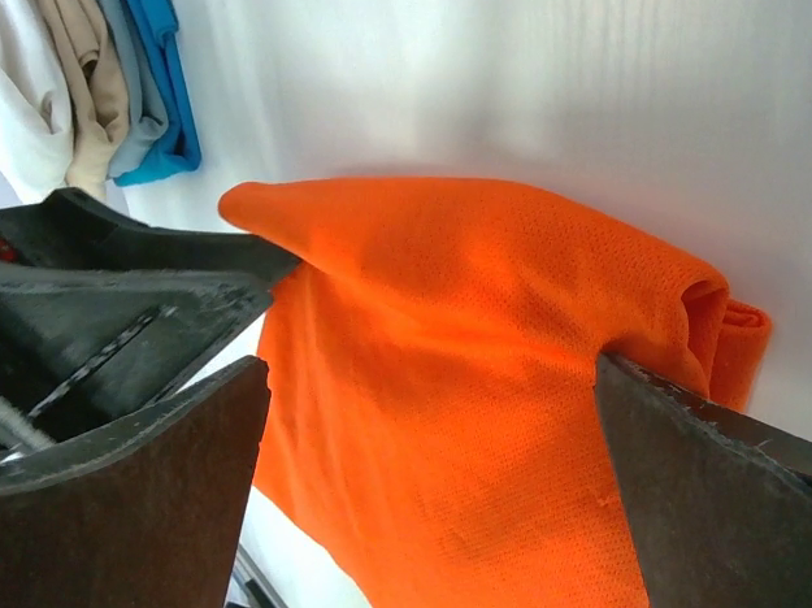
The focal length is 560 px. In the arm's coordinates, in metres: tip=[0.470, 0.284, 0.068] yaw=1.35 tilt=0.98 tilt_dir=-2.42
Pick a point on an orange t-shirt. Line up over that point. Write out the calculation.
Orange t-shirt: at (461, 294)
Going straight down, the gripper lands at: (496, 339)
Gap right in the picture ≈ -0.010 m
Gap up in the picture ≈ 0.012 m
Picture right, in the arm's axes = (cos(yaw), sin(yaw)) = (cos(1.35), sin(1.35)) = (0.219, 0.976)
Picture up, in the arm's axes = (-sin(yaw), cos(yaw)) = (-0.976, 0.219)
Move = gap right × picture right + gap up × picture up = -0.010 × (0.219, 0.976) + 0.012 × (-0.976, 0.219) = (-0.014, -0.007) m
Goal = tip + move = (0.470, 0.284) + (-0.014, -0.007) = (0.456, 0.277) m
Distance to move = √((-0.014)² + (-0.007)²) = 0.016 m
Lined up before moving (within 0.02 m)? 0.016 < 0.02, so yes
